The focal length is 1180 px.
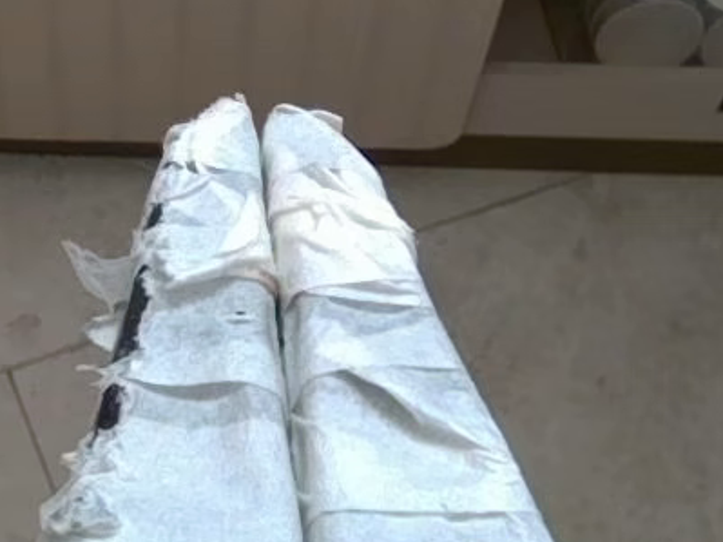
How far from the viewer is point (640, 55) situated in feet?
3.17

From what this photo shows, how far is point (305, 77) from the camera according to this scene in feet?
2.86

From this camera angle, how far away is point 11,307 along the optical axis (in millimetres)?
870

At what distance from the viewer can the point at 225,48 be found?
33.23 inches

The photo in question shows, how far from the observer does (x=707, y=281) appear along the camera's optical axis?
38.52 inches

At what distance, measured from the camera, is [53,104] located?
34.45 inches

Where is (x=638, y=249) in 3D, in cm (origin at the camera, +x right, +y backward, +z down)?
(21.5, -99.0, -1.8)

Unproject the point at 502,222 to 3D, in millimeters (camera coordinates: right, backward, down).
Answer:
(110, -986, -40)

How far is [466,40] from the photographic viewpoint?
859 mm

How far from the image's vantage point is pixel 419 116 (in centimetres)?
92.0

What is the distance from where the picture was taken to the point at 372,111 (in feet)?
2.98
